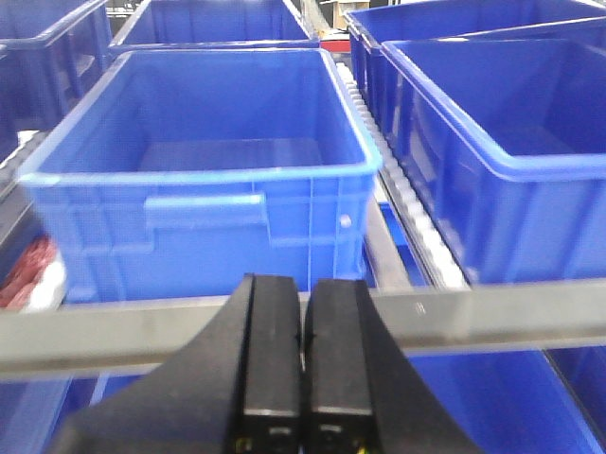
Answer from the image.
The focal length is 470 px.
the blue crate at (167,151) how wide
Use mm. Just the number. 318
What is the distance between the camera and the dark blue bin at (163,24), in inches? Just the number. 48.4
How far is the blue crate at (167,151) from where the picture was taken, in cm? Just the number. 79.0
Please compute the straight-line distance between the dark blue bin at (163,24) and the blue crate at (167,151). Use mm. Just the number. 598
